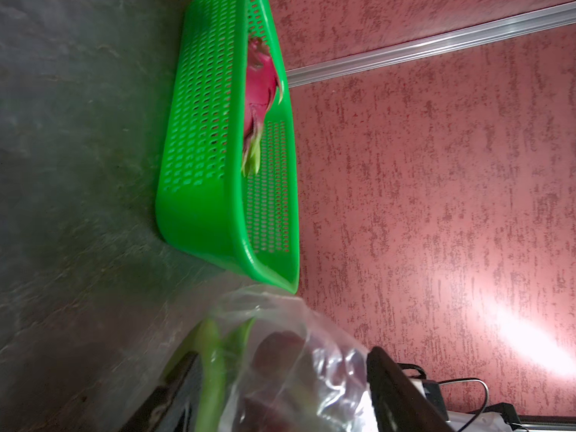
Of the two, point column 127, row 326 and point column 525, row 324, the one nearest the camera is point column 127, row 326.
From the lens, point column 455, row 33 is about 63.4 cm away.
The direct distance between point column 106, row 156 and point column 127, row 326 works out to 12.1 cm.
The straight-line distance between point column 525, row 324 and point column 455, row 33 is 75.8 cm.
